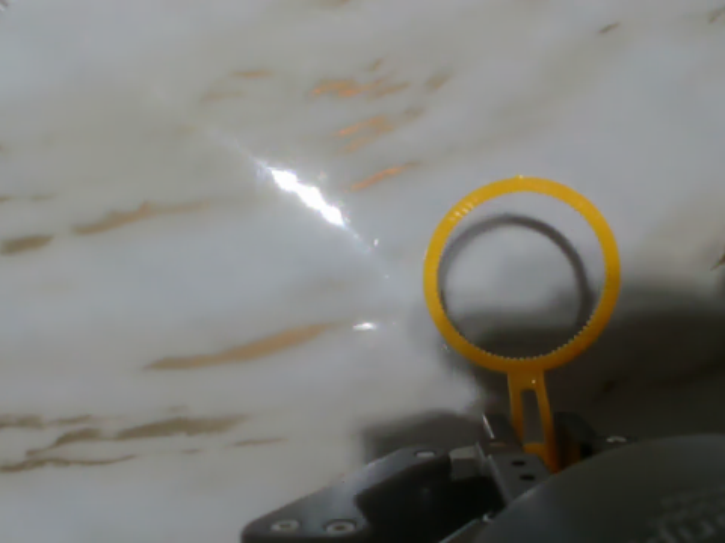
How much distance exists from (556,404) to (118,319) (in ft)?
0.576

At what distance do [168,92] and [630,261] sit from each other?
0.632 feet

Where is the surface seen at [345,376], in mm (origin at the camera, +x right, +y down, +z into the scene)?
(-7, 42, 271)

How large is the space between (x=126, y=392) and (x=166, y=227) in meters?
0.066

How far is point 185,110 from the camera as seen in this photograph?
270 millimetres

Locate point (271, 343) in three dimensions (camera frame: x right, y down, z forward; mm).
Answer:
(-36, 28, 272)

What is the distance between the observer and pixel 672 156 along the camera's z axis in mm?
265

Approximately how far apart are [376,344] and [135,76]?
13.9 cm

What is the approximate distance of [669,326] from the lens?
10.52 inches

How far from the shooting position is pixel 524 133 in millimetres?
267

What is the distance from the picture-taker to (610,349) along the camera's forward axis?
268 millimetres

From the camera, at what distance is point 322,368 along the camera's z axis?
0.891 ft

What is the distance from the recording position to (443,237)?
10.46 inches

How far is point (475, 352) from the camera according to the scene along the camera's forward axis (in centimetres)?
26.7

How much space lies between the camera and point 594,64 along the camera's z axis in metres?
0.265

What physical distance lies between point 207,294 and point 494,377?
0.386 ft

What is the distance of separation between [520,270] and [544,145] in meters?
0.051

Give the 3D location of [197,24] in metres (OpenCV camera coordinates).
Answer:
(-0.063, -0.095, 0.269)
